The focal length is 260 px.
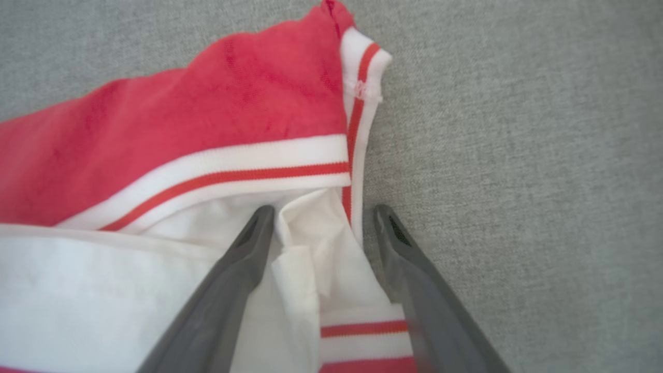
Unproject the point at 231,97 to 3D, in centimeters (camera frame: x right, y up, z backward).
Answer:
(-3.7, 3.9, -9.2)

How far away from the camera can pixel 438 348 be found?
2.37 inches

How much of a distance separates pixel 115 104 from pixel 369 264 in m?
0.119

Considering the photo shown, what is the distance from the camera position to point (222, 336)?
6.3 cm

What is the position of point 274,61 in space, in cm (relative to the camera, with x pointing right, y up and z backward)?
(-2.0, 5.0, -8.9)

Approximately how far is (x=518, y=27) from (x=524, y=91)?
0.024 m

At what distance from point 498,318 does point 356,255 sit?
5.8 cm

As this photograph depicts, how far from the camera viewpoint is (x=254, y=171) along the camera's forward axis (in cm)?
9.2

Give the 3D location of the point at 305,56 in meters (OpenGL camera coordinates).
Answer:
(-0.009, 0.051, -0.087)

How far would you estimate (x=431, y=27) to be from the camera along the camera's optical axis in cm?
9.3

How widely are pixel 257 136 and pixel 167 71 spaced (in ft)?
0.151

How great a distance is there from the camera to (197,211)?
3.79 inches

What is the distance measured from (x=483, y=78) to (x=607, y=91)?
4.5 centimetres

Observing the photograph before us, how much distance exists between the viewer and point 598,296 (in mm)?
89

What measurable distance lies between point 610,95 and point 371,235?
0.328ft

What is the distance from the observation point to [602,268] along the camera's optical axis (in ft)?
0.289

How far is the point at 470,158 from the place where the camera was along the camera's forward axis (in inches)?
3.62

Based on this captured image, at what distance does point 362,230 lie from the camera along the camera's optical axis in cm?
9.7
